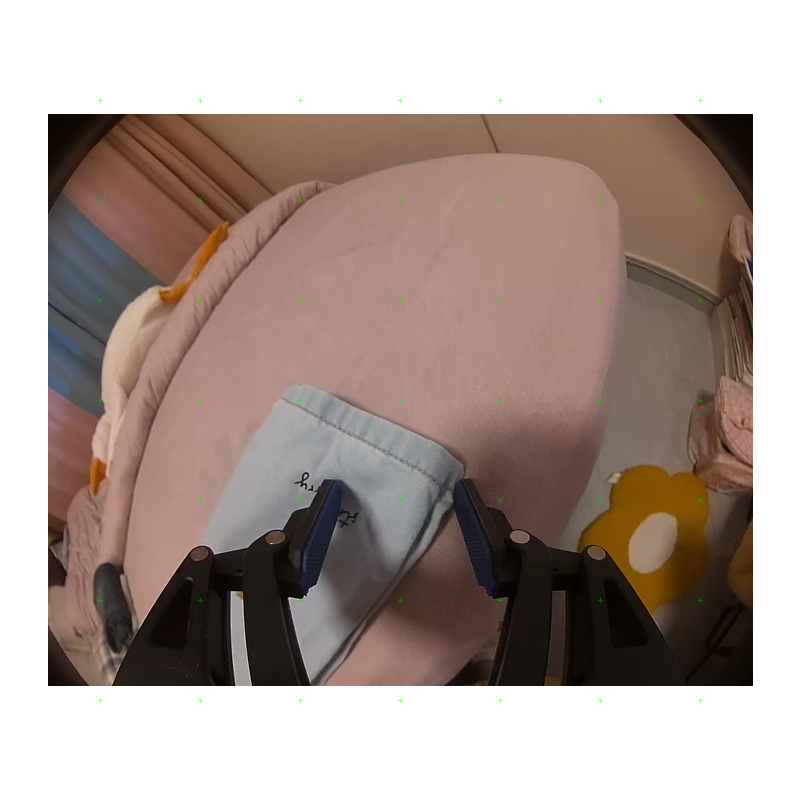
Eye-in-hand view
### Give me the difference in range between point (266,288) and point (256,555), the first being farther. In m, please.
0.26 m

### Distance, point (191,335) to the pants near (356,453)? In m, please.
0.58 m

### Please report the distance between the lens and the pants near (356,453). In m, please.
0.14 m

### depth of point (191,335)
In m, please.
0.46 m

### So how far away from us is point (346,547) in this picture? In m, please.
0.12 m

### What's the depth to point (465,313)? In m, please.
0.16 m

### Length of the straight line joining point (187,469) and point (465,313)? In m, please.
0.35 m

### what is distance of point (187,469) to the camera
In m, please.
0.26 m

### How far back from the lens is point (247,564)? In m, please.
0.06 m

